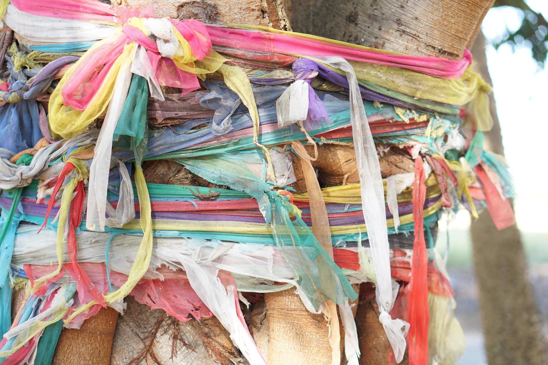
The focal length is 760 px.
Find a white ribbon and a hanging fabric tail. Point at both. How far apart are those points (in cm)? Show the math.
White ribbon: at (105, 152), depth: about 131.0 cm
Hanging fabric tail: at (73, 248), depth: about 142.0 cm
Difference across the image: about 19.3 cm
Depth difference = 142.0 - 131.0 = 11.0 cm
Total distance = sqrt(difference across the image^2 + depth difference^2) = sqrt(19.3^2 + 11.0^2) = 22.2 cm
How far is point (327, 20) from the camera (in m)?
1.761
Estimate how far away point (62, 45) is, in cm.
140.7
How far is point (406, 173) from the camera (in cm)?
161.0
